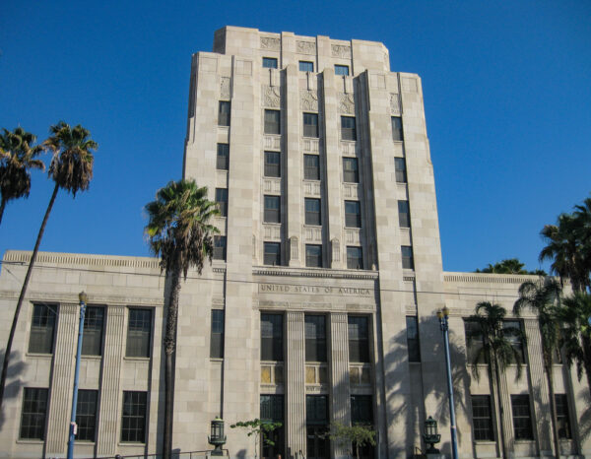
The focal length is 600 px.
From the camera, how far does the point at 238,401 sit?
127 feet

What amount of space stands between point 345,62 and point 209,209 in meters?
19.1

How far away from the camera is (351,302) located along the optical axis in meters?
42.5

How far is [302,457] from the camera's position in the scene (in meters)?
38.7

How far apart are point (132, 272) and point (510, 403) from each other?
90.8 feet

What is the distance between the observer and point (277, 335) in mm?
41656

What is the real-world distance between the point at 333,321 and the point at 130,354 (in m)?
13.8

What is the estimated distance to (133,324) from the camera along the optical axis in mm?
40000

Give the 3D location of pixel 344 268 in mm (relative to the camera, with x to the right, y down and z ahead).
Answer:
(3538, 2823, 43719)

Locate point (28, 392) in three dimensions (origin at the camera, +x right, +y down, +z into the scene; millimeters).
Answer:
(-16617, 10129, 37438)

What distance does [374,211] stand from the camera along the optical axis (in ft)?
149

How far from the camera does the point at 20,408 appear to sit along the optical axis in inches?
1454

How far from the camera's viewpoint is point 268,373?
133 feet

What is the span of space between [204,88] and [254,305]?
17645mm

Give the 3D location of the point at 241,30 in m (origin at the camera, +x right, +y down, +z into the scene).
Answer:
(-4.52, -16.80, 50.75)

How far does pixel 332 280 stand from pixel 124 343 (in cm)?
1469

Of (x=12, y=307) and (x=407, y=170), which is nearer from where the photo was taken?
(x=12, y=307)

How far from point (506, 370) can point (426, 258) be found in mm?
9651

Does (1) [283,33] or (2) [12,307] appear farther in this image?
(1) [283,33]

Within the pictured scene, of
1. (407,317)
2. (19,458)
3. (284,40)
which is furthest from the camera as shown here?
(284,40)

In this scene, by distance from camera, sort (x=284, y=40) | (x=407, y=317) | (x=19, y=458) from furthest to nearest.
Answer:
(x=284, y=40) > (x=407, y=317) > (x=19, y=458)

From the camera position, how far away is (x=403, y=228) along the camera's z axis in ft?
149

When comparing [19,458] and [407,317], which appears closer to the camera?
[19,458]
